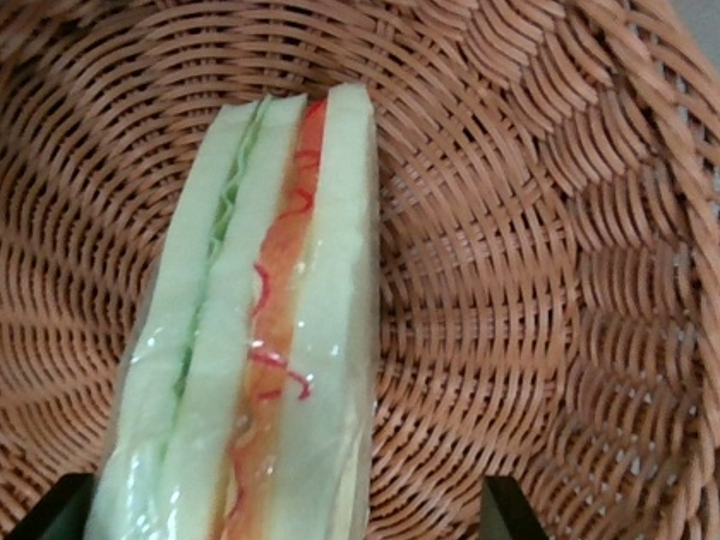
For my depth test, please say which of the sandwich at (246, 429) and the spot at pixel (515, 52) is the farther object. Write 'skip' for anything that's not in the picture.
Of the sandwich at (246, 429) and the spot at pixel (515, 52), the one sitting further away is the spot at pixel (515, 52).

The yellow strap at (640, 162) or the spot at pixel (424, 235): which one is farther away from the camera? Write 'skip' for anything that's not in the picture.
skip

